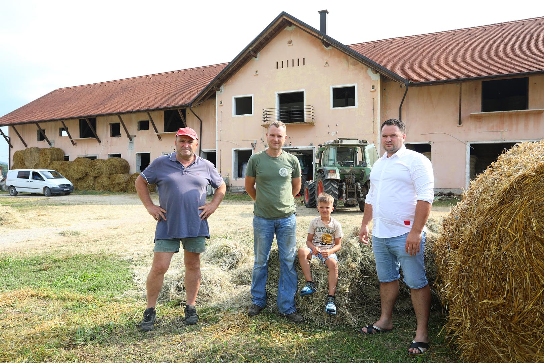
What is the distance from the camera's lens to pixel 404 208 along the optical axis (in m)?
2.88

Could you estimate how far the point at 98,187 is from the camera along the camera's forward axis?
2191cm

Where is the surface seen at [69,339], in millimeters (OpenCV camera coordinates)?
(-1612, 1252, 2938)

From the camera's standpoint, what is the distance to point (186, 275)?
11.4ft

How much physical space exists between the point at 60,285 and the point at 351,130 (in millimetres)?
13778

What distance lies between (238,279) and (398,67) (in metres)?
14.4

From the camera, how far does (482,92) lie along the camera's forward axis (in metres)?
14.9

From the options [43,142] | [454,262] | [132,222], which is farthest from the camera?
[43,142]

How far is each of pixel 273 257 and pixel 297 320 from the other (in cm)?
79

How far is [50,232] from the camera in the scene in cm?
801

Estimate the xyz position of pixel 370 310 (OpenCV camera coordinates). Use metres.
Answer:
(0.93, 1.21, 3.48)

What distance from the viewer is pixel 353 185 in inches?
419

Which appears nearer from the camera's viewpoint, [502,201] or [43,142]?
[502,201]

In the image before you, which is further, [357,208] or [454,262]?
[357,208]

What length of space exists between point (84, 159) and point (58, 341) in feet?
72.4

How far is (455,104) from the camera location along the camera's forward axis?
48.4 feet

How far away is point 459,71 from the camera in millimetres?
14281

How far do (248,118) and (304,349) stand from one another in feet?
53.2

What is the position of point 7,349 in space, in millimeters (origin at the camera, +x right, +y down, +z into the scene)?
(-1951, 1239, 2727)

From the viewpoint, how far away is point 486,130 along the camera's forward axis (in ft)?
47.1

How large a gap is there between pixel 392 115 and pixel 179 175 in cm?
1404

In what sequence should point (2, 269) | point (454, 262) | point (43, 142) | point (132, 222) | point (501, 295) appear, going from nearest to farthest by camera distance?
point (501, 295) < point (454, 262) < point (2, 269) < point (132, 222) < point (43, 142)

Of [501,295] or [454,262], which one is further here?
[454,262]
